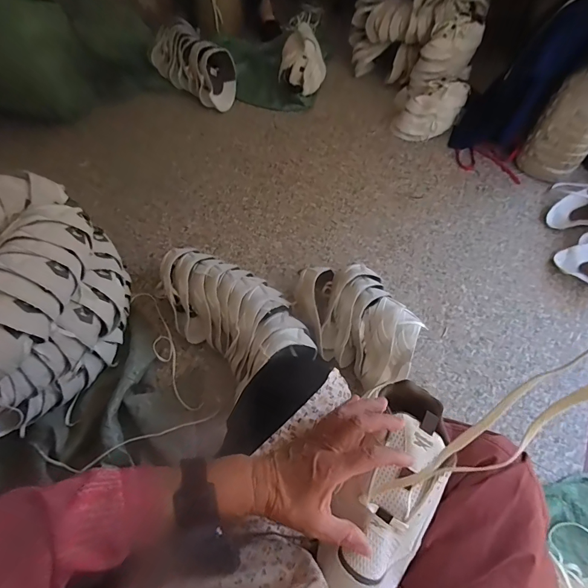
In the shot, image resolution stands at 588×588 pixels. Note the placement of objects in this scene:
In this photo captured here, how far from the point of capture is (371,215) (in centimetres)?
115.8

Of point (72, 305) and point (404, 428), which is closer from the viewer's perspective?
point (404, 428)

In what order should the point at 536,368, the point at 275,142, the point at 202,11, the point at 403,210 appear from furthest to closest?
the point at 202,11, the point at 275,142, the point at 403,210, the point at 536,368

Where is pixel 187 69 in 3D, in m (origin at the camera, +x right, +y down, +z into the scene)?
(-0.430, -0.907, 1.471)

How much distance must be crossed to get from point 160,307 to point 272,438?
67.8cm

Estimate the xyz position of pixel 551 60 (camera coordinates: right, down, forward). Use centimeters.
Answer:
(75.0, -67.9, 105.9)

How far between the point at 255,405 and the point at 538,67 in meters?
1.28

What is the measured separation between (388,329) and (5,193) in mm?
833

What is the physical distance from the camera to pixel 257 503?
33.5cm

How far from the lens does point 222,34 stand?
1.60 meters

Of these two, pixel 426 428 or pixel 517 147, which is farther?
pixel 517 147

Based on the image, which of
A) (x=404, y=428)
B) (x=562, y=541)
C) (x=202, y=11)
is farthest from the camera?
(x=202, y=11)

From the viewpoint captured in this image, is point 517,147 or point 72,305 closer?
point 72,305

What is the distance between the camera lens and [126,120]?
1465 millimetres

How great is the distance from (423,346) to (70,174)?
1297 mm

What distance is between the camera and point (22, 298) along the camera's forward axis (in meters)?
0.61

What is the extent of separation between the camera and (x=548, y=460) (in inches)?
31.73

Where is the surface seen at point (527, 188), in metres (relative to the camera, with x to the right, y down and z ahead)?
(0.795, -0.359, 1.236)

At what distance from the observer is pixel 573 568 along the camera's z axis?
2.251 ft

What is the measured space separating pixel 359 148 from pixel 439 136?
312 millimetres

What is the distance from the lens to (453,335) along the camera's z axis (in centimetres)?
95.0

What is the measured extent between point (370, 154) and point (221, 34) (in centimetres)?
91.8

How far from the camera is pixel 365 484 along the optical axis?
37.4 cm
